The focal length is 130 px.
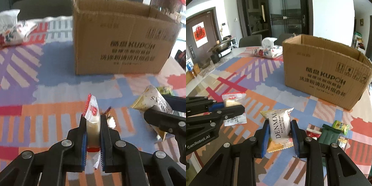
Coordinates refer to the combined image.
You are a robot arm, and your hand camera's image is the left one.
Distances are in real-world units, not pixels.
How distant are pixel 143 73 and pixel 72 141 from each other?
0.931 ft

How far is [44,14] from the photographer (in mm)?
556

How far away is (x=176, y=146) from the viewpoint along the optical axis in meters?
0.20

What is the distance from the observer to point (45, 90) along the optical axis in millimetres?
257

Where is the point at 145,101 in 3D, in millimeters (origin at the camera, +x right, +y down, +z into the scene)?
(57, 9, 134)

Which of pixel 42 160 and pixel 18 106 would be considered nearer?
pixel 42 160

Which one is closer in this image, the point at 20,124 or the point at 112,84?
the point at 20,124

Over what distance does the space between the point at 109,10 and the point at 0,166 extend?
422mm

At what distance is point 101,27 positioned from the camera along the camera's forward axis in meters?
0.20

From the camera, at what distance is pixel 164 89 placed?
271 mm

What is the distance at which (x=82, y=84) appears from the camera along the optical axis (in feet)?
0.90

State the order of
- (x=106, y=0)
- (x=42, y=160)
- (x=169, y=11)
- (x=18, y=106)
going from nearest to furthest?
1. (x=42, y=160)
2. (x=18, y=106)
3. (x=106, y=0)
4. (x=169, y=11)

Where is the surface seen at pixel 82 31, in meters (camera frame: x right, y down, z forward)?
(-0.018, -0.104, 0.201)

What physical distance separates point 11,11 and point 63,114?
0.42 meters

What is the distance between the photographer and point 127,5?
28.6 cm

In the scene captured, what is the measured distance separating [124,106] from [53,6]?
62.6 cm

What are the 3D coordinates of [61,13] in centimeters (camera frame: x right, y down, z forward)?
(-16.4, -41.4, 57.6)

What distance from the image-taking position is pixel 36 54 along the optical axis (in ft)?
1.10

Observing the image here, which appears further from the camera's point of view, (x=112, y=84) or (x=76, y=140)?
(x=112, y=84)

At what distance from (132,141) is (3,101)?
10.43 inches

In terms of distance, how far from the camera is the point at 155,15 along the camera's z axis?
0.29 metres

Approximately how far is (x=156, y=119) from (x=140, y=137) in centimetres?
10.2

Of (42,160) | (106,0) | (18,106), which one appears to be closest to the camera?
(42,160)
